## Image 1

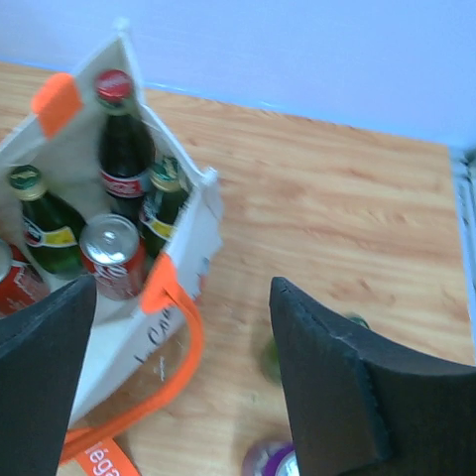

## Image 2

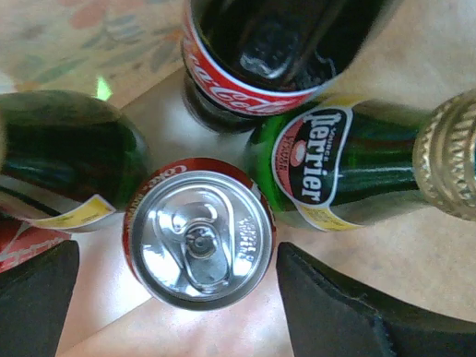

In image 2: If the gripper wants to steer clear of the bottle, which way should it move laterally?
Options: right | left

left

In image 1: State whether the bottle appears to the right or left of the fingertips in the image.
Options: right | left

left

